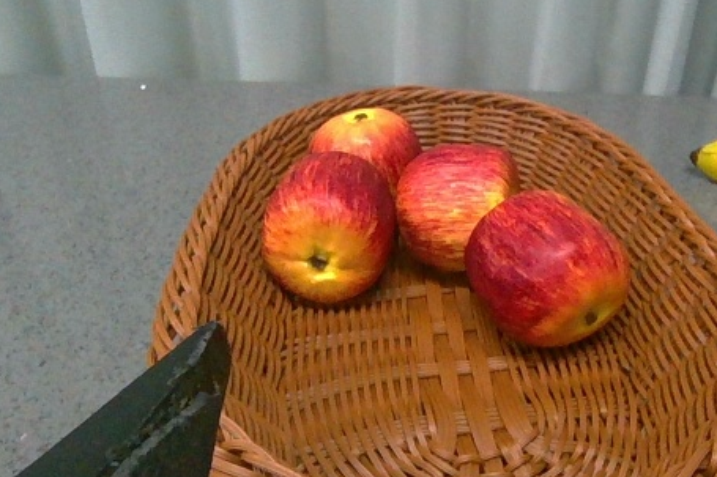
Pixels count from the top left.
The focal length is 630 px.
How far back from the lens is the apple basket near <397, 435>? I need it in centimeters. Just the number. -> 25
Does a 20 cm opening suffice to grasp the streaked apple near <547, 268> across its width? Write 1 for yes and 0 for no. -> 1
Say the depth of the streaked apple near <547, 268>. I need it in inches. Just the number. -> 10
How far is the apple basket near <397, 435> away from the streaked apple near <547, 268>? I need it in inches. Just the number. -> 4
